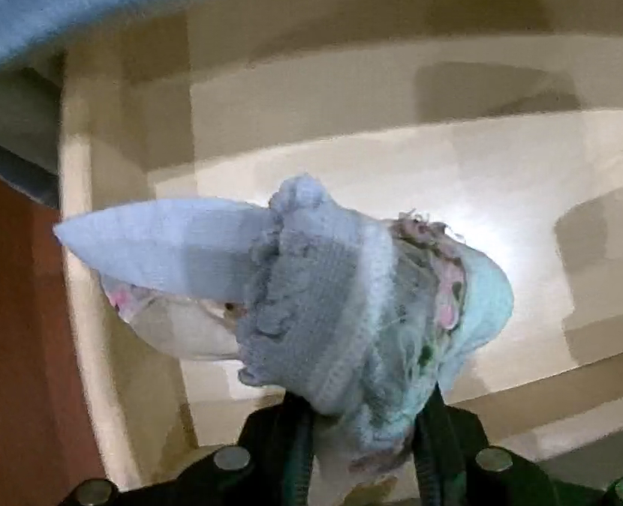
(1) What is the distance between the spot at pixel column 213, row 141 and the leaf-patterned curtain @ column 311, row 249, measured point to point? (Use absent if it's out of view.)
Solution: absent
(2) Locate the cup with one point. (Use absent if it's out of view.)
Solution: absent
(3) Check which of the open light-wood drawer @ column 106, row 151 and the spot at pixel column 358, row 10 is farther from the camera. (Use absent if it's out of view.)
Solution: the spot at pixel column 358, row 10
